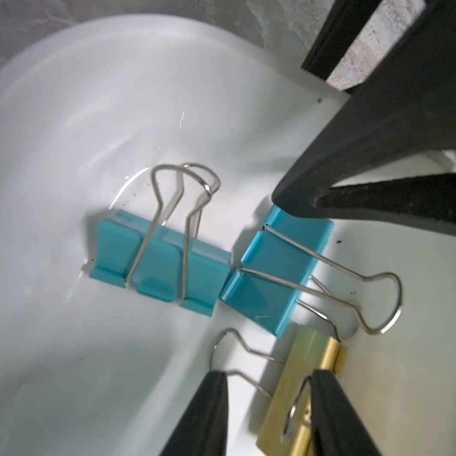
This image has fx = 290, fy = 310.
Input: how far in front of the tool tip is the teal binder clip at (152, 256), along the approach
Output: 31 millimetres
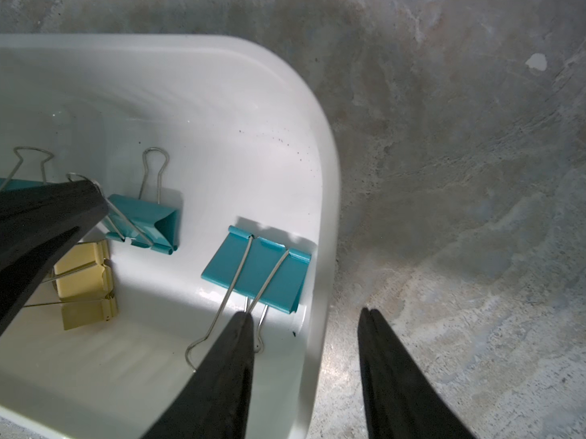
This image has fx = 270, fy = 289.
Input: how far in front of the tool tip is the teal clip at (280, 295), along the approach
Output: 54 millimetres
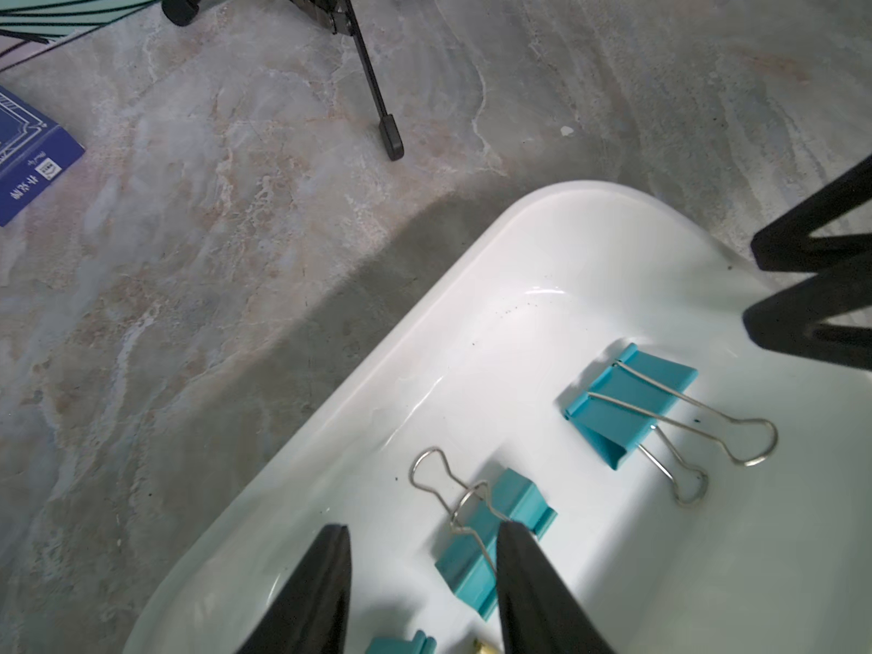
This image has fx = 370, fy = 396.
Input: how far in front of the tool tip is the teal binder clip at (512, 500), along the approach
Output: 48 millimetres
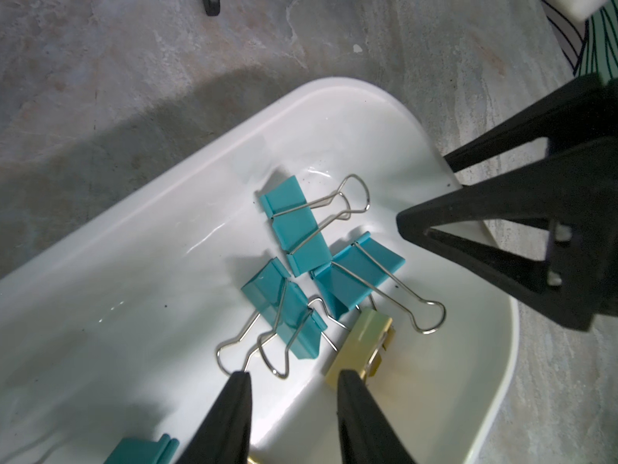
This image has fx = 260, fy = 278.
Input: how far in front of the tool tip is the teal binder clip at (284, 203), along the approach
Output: 80 millimetres
